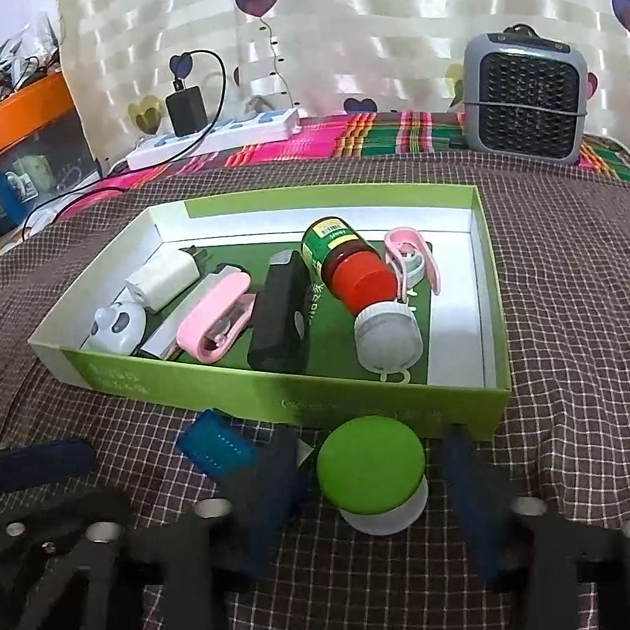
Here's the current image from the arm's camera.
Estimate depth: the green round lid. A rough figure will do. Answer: The camera's distance to the green round lid comes out to 4 inches.
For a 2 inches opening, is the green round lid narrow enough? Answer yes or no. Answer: Yes
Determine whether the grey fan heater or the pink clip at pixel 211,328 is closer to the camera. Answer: For the grey fan heater versus the pink clip at pixel 211,328, closer to the camera is the pink clip.
